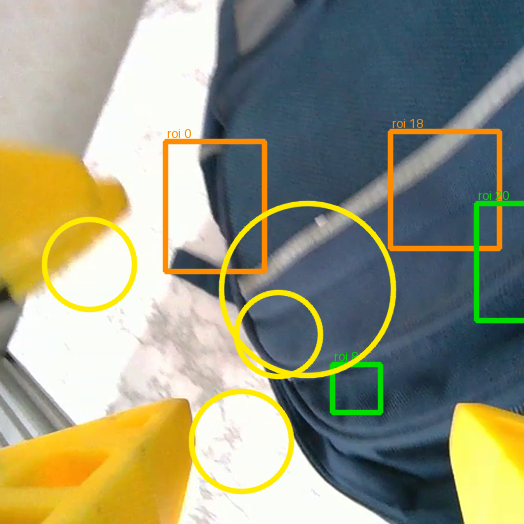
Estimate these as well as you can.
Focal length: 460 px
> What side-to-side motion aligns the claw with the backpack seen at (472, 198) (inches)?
right by 2.0 inches
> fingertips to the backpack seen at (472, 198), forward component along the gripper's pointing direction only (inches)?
around 3.1 inches
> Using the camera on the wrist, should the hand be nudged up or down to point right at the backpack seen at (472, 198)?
up
